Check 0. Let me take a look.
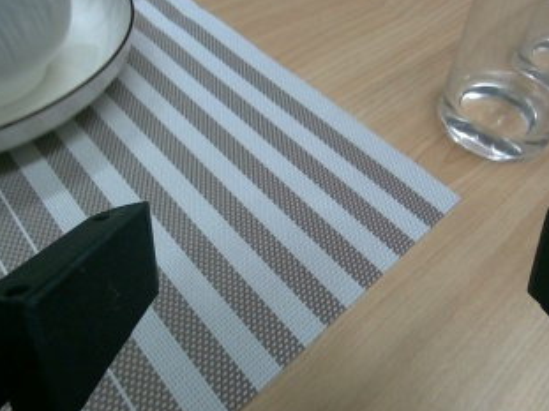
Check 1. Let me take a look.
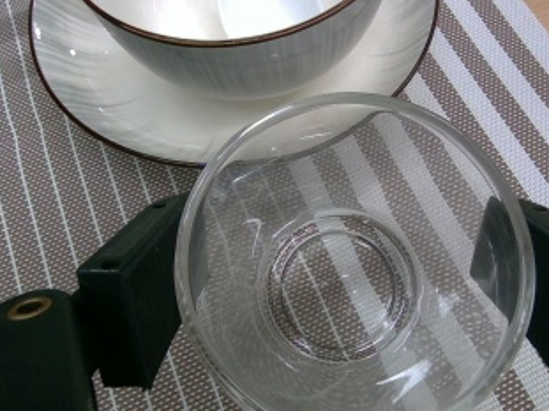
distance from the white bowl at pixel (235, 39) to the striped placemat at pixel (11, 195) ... 143 mm
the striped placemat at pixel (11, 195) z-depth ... 190 mm
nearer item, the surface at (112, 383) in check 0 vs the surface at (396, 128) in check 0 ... the surface at (112, 383) in check 0
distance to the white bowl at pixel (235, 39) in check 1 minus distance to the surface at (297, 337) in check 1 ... -37 mm
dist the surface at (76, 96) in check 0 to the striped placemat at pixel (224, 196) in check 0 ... 82 mm
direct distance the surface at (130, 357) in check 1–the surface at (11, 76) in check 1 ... 201 mm
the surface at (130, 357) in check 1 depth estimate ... 73 mm
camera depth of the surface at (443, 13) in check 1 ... 194 mm
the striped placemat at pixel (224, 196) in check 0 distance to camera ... 184 mm
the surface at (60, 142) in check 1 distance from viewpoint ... 196 mm
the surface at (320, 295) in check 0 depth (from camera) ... 156 mm
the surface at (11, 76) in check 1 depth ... 212 mm
